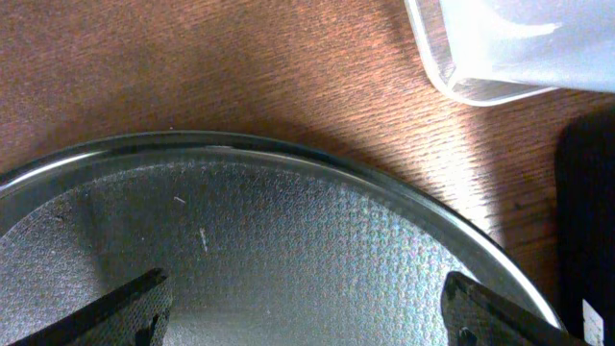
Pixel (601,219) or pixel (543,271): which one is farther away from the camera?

pixel (543,271)

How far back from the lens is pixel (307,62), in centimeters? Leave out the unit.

12.7

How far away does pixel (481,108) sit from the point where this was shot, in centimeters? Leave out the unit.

12.7

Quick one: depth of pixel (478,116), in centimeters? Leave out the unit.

12.8

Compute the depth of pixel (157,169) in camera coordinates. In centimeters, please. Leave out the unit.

13.8

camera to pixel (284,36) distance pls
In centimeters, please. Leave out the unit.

12.5

